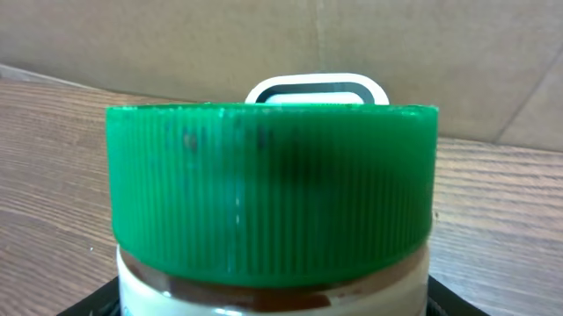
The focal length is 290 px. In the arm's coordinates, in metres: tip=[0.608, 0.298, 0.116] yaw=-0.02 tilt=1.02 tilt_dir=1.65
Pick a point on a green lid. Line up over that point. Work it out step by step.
Green lid: pixel (273, 194)
Going straight down, the gripper lands at: (278, 261)
Error right in the picture: about 0.008 m
Error up in the picture: about 0.000 m
Picture right, in the arm's axes = (cos(yaw), sin(yaw)) = (cos(-0.02), sin(-0.02)) = (1.000, -0.020)
Picture up, in the arm's axes = (-sin(yaw), cos(yaw)) = (0.020, 1.000)
Move = error right * picture right + error up * picture up = 0.008 * (1.000, -0.020) + 0.000 * (0.020, 1.000) = (0.008, 0.000) m
Goal = tip + move = (0.608, 0.298) + (0.008, 0.000) = (0.616, 0.298) m
Distance to move = sqrt(0.008^2 + 0.000^2) = 0.008 m
Lined up before moving (within 0.02 m)? 0.008 < 0.02, so yes
